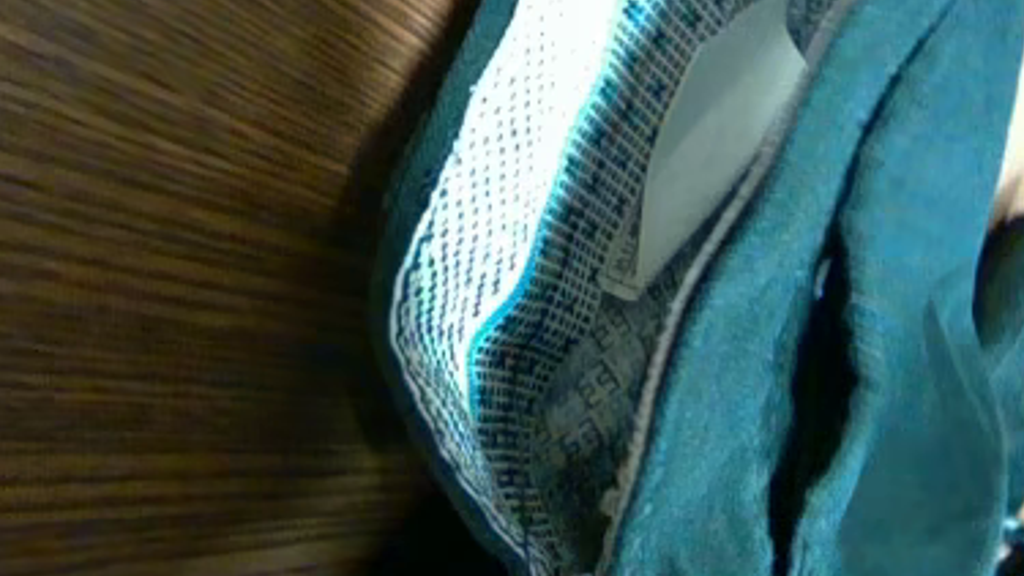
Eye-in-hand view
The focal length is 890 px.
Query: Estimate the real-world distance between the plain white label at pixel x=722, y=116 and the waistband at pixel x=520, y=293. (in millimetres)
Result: 41mm
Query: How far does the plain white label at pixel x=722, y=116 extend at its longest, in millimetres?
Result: 45mm
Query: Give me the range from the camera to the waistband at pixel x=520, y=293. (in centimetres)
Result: 11.0cm
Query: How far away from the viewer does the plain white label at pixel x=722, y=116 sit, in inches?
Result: 4.9in
